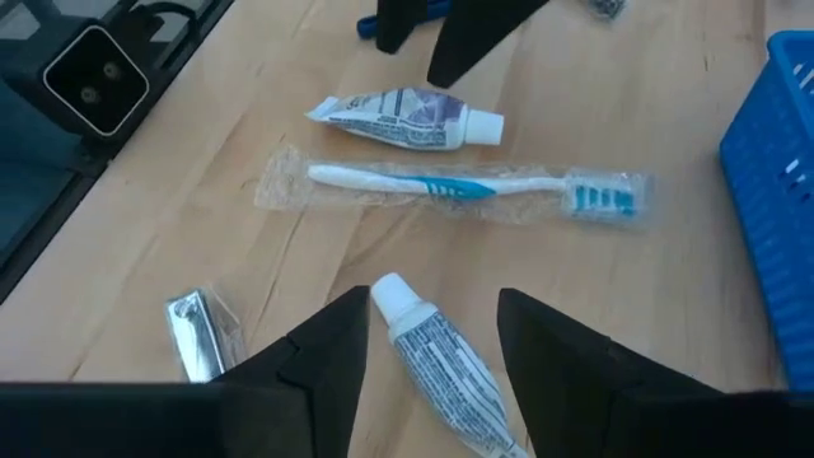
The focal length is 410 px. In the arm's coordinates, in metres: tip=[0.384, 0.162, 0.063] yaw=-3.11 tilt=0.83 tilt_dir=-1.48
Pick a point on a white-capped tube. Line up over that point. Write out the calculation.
White-capped tube: pixel (433, 350)
Where the gripper would land: (440, 344)
Error right in the picture ~ -0.003 m
Error up in the picture ~ -0.003 m
Picture right, in the arm's axes = (cos(yaw), sin(yaw)) = (cos(-3.11), sin(-3.11)) = (-1.000, -0.032)
Picture up, in the arm's axes = (-sin(yaw), cos(yaw)) = (0.032, -1.000)
Move = error right * picture right + error up * picture up = -0.003 * (-1.000, -0.032) + (-0.003) * (0.032, -1.000) = (0.003, 0.003) m
Target = tip + move = (0.384, 0.162) + (0.003, 0.003) = (0.387, 0.165) m
Distance to move = sqrt(0.003**2 + 0.003**2) = 0.004 m
Lined up before moving (within 0.02 m)? 0.004 < 0.02, so yes
